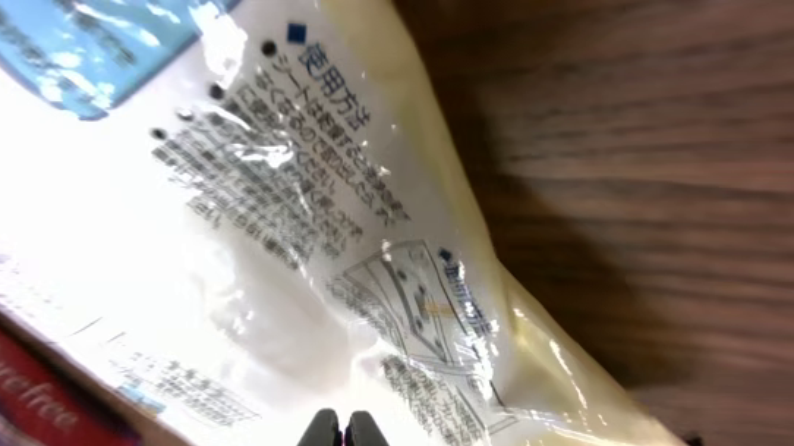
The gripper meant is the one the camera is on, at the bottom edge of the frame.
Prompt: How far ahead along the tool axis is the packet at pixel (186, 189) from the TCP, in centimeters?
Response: 0.9 centimeters.

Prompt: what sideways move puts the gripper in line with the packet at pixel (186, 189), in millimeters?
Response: Left by 27 millimeters.

